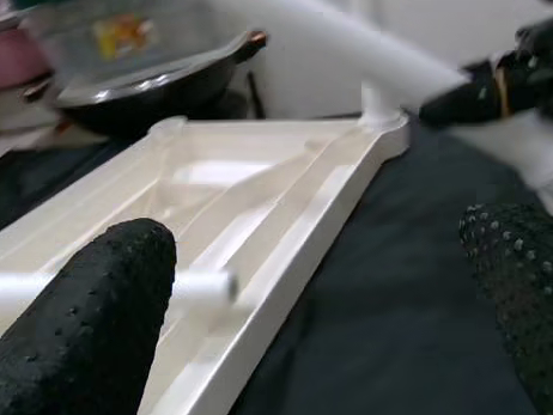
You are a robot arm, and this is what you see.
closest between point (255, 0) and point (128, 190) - point (255, 0)
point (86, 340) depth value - 0.07 meters
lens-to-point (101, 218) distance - 0.48 meters
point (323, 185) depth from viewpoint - 0.47 meters
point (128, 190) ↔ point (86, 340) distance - 0.47 meters
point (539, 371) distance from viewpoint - 0.08 meters
